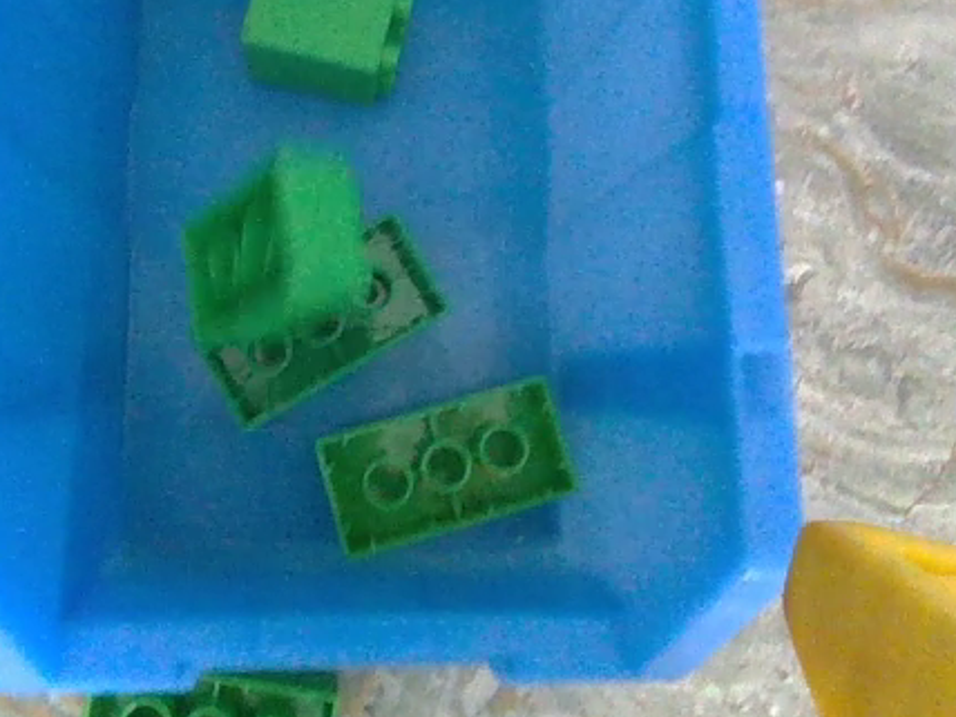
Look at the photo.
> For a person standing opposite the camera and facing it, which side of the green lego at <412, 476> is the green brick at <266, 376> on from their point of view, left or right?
Right.
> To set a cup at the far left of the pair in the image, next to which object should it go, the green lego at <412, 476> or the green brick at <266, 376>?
The green brick.
